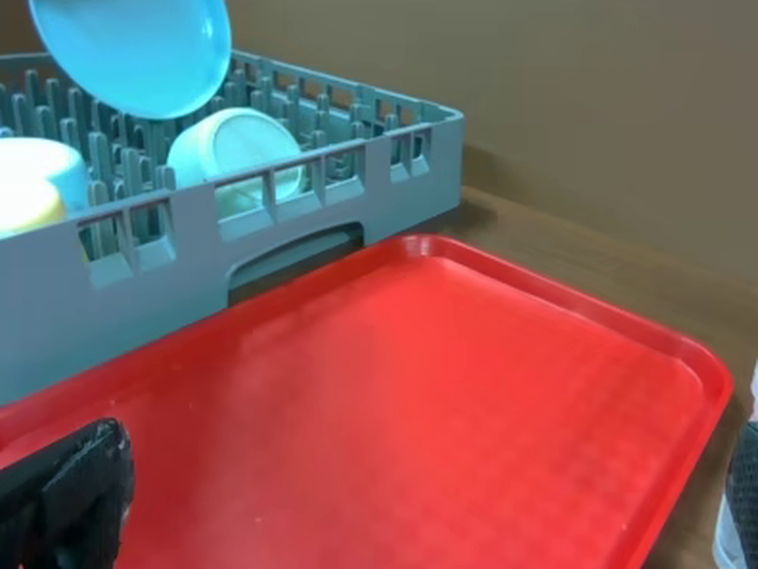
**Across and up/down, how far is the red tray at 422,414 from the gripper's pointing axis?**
7 mm left; 191 mm down

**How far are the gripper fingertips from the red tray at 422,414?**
292 mm

